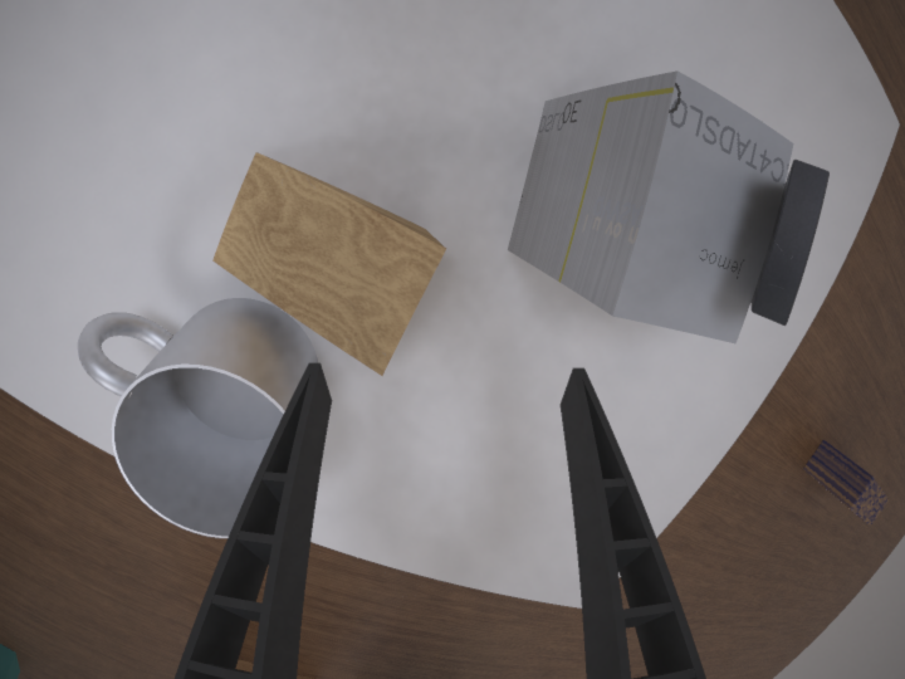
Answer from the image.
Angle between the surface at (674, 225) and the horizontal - 0°
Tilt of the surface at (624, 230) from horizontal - 90°
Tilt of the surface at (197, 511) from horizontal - 90°
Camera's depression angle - 66°
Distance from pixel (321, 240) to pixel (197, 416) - 11.4 cm
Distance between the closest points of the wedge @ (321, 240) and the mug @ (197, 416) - 0.8 cm
